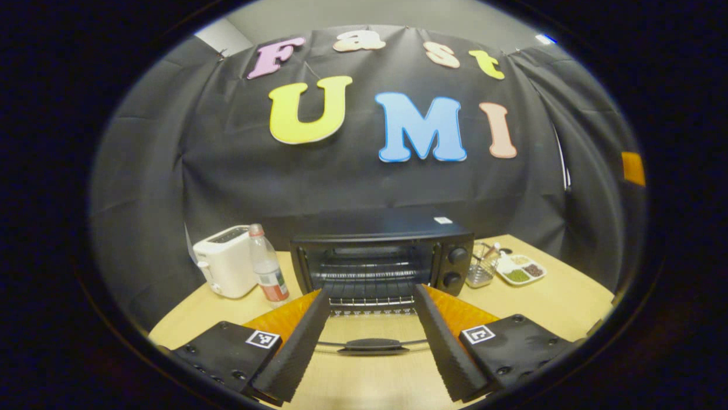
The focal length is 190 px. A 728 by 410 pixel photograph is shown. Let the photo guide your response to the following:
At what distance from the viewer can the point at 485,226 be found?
2.252ft

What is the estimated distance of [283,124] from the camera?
610mm

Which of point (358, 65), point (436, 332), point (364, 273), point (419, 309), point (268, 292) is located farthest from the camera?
point (358, 65)

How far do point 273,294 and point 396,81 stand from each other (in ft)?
2.988

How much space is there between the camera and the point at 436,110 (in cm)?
63.0

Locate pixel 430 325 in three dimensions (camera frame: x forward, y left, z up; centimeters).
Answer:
(8.9, -4.1, -8.5)

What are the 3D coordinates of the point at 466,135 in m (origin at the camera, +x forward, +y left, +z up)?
(0.640, -0.422, 0.329)

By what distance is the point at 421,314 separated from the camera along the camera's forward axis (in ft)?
0.380

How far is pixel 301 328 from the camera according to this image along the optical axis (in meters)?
0.080

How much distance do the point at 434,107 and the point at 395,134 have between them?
23.2cm

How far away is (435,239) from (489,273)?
0.833ft

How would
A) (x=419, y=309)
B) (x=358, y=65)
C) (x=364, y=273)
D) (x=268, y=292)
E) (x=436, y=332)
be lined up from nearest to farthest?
1. (x=436, y=332)
2. (x=419, y=309)
3. (x=268, y=292)
4. (x=364, y=273)
5. (x=358, y=65)

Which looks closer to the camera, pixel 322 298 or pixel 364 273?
pixel 322 298

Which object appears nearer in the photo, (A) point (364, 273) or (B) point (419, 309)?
(B) point (419, 309)

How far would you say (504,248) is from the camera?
0.552 metres

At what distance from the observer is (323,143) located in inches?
25.12

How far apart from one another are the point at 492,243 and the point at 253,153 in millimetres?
1042

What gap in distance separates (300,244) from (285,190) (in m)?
0.403

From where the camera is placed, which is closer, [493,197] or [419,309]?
[419,309]

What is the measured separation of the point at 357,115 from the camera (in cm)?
62.8

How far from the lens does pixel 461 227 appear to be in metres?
0.343

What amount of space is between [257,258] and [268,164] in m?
0.459

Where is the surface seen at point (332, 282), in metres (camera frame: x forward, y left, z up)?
(0.431, 0.079, -0.221)
